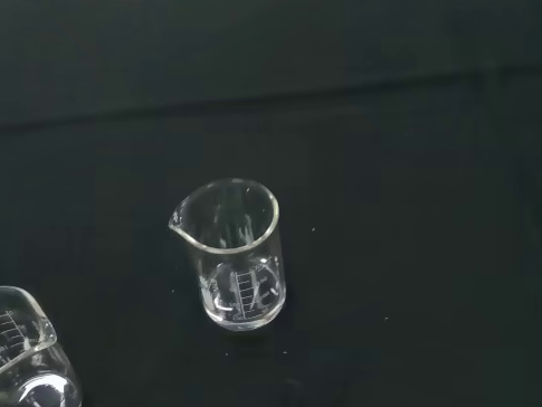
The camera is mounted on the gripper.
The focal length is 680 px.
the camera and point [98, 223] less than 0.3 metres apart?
no
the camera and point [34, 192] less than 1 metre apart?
yes
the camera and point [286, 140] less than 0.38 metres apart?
no
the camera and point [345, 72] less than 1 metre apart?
yes
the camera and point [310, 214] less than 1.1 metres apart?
yes
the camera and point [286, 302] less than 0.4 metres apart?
no
